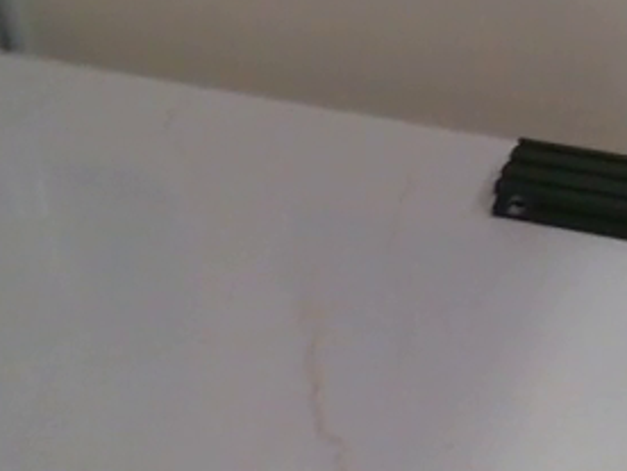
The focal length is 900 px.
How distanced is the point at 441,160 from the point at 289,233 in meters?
0.12

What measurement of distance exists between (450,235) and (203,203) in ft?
0.43

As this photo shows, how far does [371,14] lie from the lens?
0.62 meters

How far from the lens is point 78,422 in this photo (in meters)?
0.35

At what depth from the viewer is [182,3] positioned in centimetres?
67.7

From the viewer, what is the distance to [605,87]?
22.53 inches

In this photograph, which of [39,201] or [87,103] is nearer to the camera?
[39,201]

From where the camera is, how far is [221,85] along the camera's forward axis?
698mm

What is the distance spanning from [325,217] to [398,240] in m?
0.04

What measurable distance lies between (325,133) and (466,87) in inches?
4.68

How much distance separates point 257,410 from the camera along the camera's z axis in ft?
1.16

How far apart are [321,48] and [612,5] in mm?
207

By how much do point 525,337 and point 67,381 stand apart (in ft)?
0.62

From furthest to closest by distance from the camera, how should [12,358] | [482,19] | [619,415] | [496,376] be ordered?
[482,19]
[12,358]
[496,376]
[619,415]

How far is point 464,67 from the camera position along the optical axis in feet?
2.00

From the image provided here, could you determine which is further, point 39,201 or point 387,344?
point 39,201

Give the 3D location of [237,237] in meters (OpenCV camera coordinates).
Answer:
(-0.036, 0.002, 0.461)

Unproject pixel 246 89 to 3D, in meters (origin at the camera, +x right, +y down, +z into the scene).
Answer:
(-0.047, -0.107, 0.690)

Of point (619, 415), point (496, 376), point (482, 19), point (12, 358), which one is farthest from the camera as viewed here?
point (482, 19)

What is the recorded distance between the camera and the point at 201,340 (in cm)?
39.3

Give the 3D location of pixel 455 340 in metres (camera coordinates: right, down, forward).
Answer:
(0.061, 0.045, 0.382)

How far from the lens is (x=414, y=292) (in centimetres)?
41.5

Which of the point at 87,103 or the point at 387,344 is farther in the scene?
the point at 87,103
